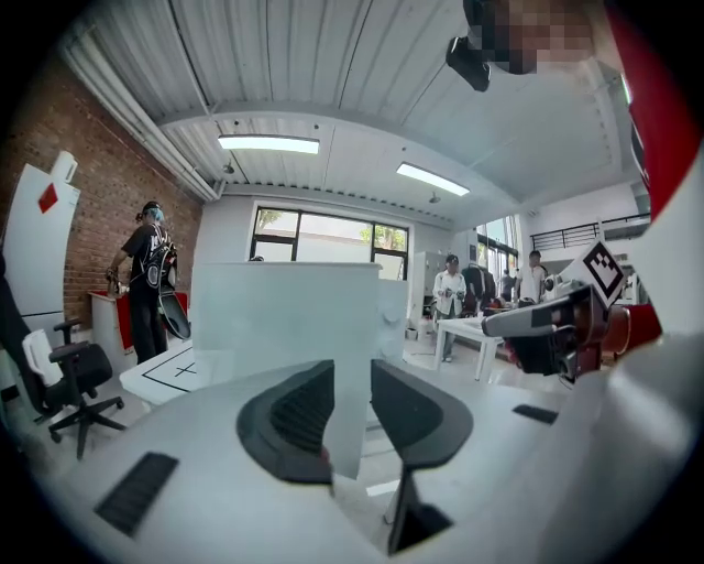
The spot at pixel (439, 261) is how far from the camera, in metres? I'd say 3.314 m.
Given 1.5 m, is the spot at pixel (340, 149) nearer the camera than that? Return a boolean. False
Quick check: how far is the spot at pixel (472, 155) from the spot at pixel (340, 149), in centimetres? 177.4 cm or so.
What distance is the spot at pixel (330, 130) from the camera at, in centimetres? It's 157.7 cm away.
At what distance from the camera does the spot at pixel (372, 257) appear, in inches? It's roughly 140.3 in from the lens.
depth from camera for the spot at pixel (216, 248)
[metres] The spot at pixel (216, 248) sits about 2.489 m away.
